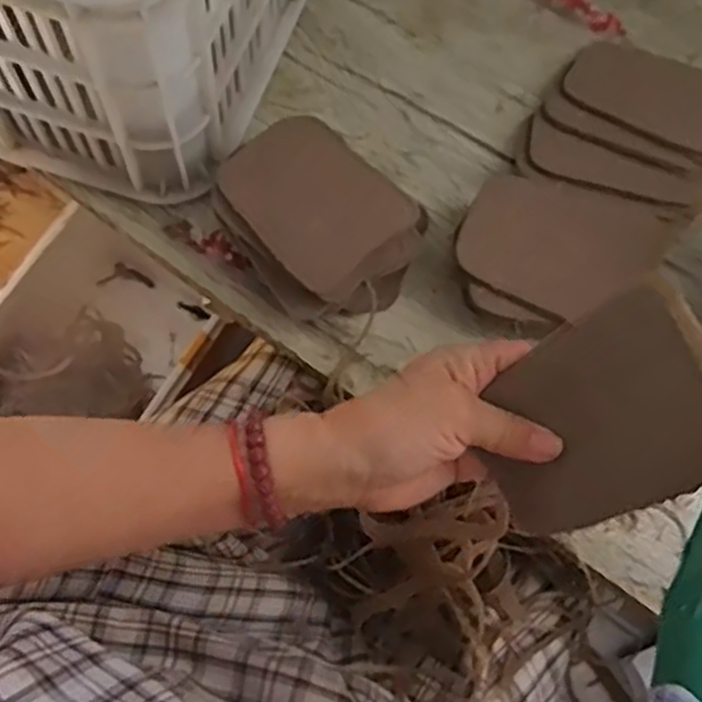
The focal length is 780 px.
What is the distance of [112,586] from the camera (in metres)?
0.466

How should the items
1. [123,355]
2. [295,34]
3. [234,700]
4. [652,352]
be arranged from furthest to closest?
[123,355]
[295,34]
[234,700]
[652,352]

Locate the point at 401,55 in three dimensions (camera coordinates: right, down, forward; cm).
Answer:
(3.9, -23.5, 62.9)

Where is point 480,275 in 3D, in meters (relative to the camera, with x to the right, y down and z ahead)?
(0.084, -0.048, 0.511)

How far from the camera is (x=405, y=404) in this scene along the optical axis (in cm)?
37.0

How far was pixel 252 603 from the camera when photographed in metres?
0.504

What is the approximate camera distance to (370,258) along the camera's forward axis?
1.596ft

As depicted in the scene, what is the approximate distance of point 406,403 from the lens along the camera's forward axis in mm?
371

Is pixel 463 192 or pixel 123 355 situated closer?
pixel 463 192

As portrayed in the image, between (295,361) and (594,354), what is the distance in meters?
0.229

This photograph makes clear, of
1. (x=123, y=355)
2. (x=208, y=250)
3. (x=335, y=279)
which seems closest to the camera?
(x=335, y=279)

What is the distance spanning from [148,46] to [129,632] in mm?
317

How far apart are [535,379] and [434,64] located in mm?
344

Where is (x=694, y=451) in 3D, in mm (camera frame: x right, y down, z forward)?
(145, 42, 335)

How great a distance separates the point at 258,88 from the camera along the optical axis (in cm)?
59.3

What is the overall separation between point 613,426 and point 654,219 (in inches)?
9.05

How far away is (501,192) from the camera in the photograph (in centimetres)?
53.2

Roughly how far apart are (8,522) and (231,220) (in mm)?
242

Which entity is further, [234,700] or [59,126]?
[59,126]

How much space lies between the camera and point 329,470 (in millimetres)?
369

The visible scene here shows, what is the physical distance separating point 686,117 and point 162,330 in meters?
0.726

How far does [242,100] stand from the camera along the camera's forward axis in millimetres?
584

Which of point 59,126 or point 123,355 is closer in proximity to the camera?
point 59,126
